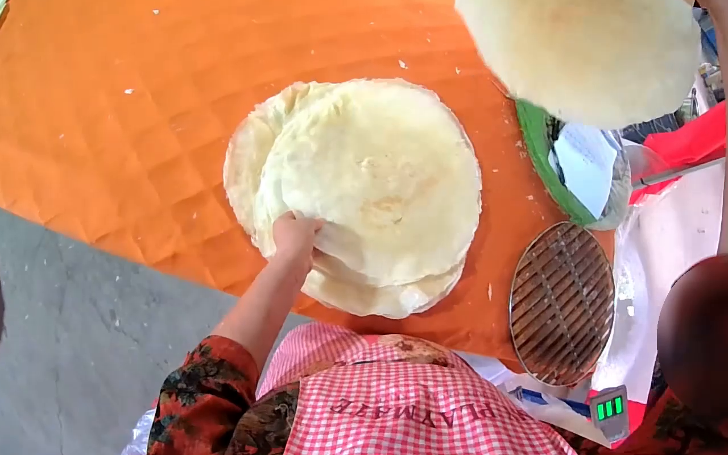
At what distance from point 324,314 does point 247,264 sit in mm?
156

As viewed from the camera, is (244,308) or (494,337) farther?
(494,337)

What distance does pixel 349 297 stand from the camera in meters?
0.548

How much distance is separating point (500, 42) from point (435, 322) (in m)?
0.507

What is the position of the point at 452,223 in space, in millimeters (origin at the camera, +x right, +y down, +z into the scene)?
(164, -8, 638)

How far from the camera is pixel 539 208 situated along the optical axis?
2.487ft

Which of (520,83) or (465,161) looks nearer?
(520,83)

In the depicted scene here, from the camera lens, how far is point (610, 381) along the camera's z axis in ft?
5.340

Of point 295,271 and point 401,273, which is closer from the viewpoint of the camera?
point 295,271

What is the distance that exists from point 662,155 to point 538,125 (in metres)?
1.326

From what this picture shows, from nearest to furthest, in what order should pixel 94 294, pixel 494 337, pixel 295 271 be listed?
1. pixel 295 271
2. pixel 494 337
3. pixel 94 294

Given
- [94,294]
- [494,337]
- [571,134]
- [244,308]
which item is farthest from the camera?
[94,294]

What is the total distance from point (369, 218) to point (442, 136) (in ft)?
0.773

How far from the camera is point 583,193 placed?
0.772m

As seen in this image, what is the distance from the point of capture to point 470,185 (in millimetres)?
675

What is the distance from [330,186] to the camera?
0.592m

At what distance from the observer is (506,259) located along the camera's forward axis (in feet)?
2.277

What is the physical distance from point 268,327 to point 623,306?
7.397ft

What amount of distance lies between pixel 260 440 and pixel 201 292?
1.124 m

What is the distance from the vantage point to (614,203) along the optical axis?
80.7 centimetres

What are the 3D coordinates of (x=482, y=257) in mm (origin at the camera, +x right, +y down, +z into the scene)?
(238, 58, 675)

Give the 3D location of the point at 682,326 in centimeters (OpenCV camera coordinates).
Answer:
(26.2, 7.4, 18.6)

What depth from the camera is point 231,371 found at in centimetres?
33.5
